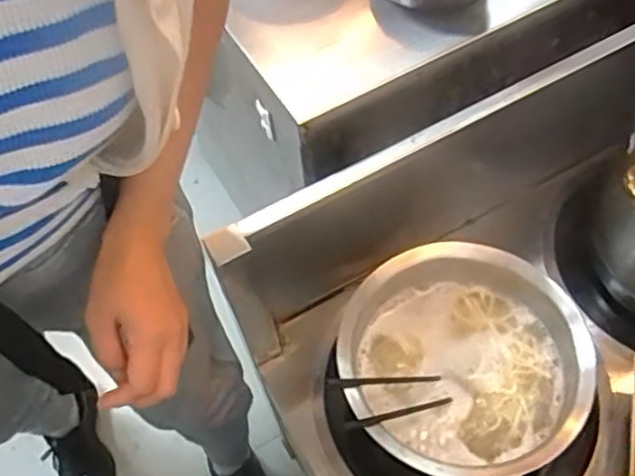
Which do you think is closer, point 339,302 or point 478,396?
point 478,396

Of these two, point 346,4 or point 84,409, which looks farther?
point 84,409

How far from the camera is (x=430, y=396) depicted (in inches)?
30.01

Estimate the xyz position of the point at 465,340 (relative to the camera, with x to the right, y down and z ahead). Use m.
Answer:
(0.176, 0.121, 0.797)

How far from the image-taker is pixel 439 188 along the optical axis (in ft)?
3.141

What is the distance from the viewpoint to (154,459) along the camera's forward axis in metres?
1.294

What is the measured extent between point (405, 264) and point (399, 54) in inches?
9.14

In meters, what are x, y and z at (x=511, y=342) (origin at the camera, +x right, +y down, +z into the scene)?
(0.229, 0.123, 0.793)

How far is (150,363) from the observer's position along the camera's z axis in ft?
1.546

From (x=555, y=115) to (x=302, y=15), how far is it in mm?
401

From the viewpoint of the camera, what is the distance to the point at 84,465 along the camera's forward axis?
1.209m

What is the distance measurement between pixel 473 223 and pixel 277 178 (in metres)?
0.287

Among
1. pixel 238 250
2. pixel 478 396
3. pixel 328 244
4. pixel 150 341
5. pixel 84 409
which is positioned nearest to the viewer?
pixel 150 341

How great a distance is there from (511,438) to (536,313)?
14.5 cm

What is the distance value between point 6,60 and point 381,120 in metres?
0.556

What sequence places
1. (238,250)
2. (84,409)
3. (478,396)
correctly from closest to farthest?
1. (238,250)
2. (478,396)
3. (84,409)

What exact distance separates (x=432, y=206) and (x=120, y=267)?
560 millimetres

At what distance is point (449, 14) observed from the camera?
0.734 metres

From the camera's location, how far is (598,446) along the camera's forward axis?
2.627ft

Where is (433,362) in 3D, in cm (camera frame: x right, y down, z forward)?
(13.5, 14.4, 78.1)

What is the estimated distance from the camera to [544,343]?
0.783m

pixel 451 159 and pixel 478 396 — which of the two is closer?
pixel 478 396

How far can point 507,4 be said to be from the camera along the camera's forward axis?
2.865ft
